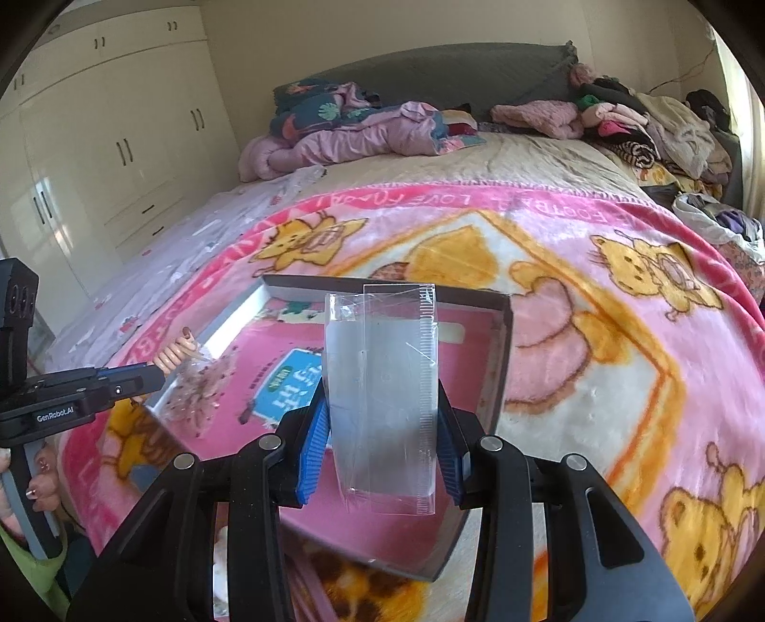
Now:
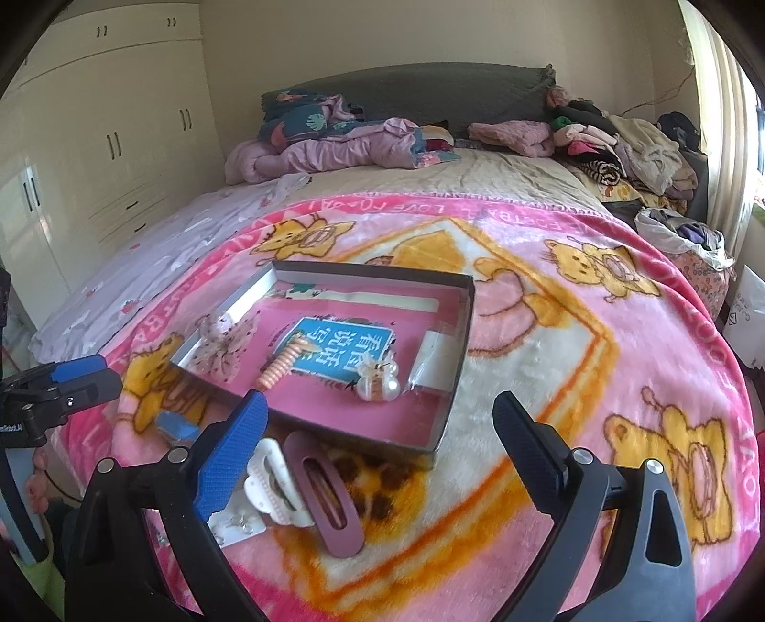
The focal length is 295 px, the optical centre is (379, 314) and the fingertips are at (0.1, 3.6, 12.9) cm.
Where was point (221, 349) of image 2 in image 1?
[196, 393]
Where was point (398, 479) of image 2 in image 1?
[390, 586]
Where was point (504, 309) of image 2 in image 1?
[549, 337]
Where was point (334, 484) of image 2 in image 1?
[309, 585]
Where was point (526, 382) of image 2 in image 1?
[575, 451]
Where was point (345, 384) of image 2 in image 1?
[336, 451]
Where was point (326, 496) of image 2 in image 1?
[301, 597]
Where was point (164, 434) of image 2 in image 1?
[136, 490]
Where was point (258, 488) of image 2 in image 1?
[223, 578]
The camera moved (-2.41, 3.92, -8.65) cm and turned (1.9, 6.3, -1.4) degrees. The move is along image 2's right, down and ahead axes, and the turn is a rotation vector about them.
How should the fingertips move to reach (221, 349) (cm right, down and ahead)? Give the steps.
Match in image 1: (196, 393)
Lens distortion: too large to triangulate
Depth by eye ~ 30.2 cm
Right of the camera ~ -18.2 cm
Down from the camera ~ 4.0 cm
From the fingertips = (right, down, depth) - fingertips = (-18.2, 4.0, 30.2) - (0.1, 3.6, 12.9) = (-18.3, 0.4, 17.3) cm
Would closing now pinch that exact spot? no
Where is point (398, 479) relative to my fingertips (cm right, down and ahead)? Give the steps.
Match in image 1: (390, 586)
Lens distortion: too large to triangulate
Depth by eye ~ 20.1 cm
Right of the camera ~ 1.4 cm
Down from the camera ~ 12.6 cm
From the fingertips = (right, down, depth) - fingertips = (1.4, 12.6, 20.1) - (0.1, 3.6, 12.9) = (1.3, 9.0, 7.2) cm
Would closing now pinch that exact spot? no
